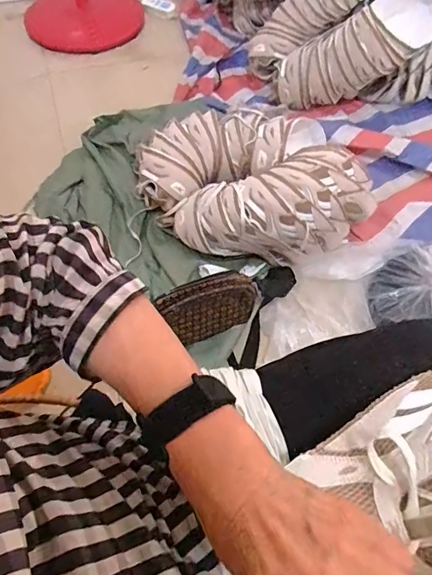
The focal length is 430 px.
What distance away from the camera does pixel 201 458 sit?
0.253 metres

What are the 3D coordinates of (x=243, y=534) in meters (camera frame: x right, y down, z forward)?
(0.015, 0.132, 0.233)

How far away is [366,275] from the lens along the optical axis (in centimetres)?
93.3

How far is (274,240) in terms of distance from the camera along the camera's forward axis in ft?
2.882

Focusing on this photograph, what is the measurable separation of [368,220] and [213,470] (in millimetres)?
931

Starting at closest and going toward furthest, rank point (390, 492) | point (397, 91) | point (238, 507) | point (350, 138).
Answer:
point (238, 507) < point (390, 492) < point (350, 138) < point (397, 91)

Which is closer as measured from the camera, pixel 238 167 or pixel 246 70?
pixel 238 167

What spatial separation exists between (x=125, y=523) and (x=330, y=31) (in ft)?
4.197

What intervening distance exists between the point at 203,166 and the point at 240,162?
0.286 ft

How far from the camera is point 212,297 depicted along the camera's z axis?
0.770 meters

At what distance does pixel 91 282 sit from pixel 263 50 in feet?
3.979

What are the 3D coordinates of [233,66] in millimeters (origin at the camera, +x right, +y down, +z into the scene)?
(56, -707, 1371)

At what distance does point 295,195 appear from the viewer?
2.803ft

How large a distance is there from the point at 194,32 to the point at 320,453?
1.469m

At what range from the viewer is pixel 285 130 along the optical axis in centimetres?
98.8

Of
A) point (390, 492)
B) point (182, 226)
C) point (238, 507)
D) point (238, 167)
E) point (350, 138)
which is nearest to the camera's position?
point (238, 507)

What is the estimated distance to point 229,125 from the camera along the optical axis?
991mm

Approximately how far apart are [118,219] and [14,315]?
80.0 cm

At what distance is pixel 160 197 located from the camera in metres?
0.937

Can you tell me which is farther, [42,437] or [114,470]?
[114,470]

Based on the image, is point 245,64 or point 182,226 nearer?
point 182,226

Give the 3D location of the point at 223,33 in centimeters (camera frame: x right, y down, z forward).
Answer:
(2.5, -86.4, 145.0)

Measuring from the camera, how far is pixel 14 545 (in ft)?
0.622
